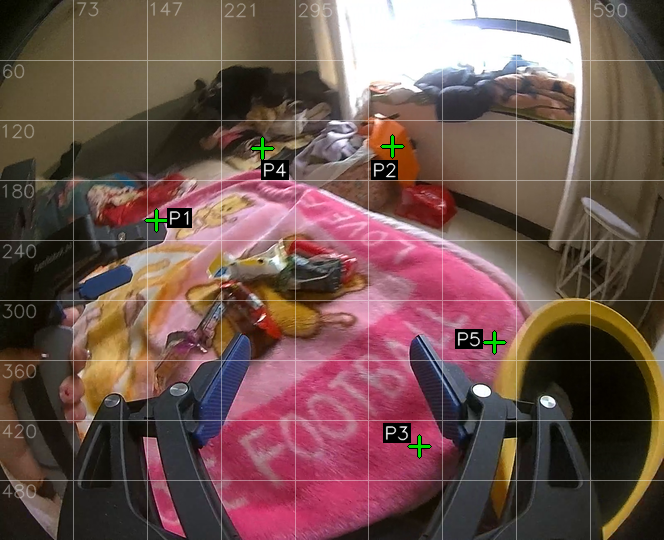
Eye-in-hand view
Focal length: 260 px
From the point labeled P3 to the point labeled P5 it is 0.130 m.
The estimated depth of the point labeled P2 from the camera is 1.285 m.
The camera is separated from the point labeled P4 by 1.504 m.
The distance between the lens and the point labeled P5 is 0.213 m.
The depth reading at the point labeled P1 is 0.138 m.
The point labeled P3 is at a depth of 0.154 m.
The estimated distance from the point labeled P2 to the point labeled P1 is 1.414 m.
